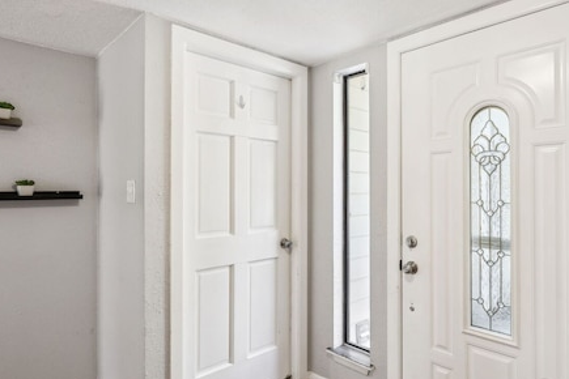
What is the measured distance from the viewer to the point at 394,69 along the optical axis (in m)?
2.01

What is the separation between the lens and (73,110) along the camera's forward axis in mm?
2398

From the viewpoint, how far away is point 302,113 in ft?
8.14

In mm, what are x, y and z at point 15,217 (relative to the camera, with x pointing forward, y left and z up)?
(2211, 1510, -160)

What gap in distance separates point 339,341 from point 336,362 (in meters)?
0.13

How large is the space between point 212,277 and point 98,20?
4.78 feet

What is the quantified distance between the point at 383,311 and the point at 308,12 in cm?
163

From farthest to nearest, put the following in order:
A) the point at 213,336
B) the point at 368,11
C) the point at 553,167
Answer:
the point at 213,336 > the point at 368,11 > the point at 553,167

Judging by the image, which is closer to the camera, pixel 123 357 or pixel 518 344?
pixel 518 344

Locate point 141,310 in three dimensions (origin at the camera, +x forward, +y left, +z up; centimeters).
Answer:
(187, 69, -59)

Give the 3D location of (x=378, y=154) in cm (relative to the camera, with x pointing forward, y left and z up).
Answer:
(212, -54, 20)

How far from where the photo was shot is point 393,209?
201 cm

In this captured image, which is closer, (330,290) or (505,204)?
(505,204)

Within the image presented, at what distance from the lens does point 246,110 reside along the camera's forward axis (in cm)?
229

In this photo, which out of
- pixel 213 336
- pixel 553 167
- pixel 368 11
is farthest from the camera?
pixel 213 336

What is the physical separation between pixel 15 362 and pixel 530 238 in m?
2.76

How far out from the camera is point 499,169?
5.38ft

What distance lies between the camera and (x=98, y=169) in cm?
244

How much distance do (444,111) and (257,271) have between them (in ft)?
4.63

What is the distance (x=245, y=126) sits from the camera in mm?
2283

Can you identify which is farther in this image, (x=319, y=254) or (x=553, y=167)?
(x=319, y=254)

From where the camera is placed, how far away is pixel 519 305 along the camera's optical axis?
1567 millimetres

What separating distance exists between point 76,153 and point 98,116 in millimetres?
263
